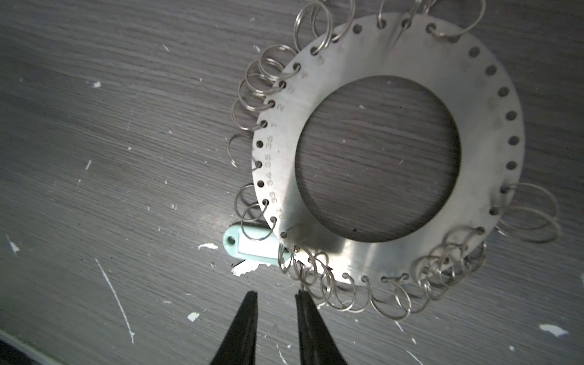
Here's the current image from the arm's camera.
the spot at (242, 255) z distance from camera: 142 millimeters.
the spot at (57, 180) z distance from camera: 169 millimeters.
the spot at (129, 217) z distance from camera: 160 millimeters.
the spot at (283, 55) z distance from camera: 120 millimeters.
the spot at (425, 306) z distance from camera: 126 millimeters.
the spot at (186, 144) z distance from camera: 140 millimeters.
